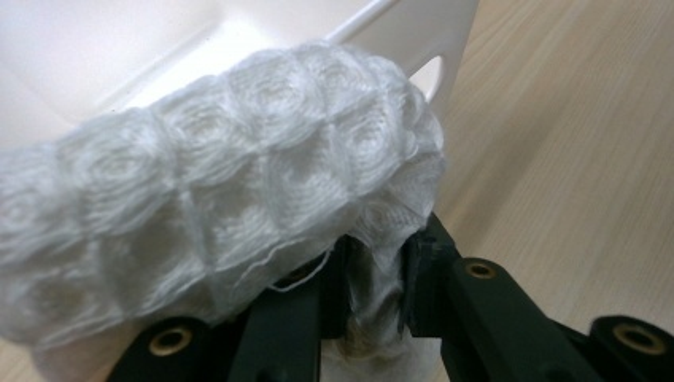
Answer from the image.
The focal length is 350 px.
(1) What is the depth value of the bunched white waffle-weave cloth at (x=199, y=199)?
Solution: 5.9 cm.
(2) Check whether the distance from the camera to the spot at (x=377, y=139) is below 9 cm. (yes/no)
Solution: Yes.
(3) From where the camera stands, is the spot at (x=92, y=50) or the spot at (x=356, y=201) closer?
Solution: The spot at (x=356, y=201).
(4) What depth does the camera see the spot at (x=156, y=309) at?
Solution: 6.0 cm.
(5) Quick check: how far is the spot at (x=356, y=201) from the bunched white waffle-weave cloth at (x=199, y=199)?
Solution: 2.9 cm.
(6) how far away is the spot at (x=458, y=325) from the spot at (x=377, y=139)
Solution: 4.1 cm.
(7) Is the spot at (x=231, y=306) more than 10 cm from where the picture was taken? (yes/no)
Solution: No.
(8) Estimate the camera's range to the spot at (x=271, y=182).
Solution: 6.2 cm.
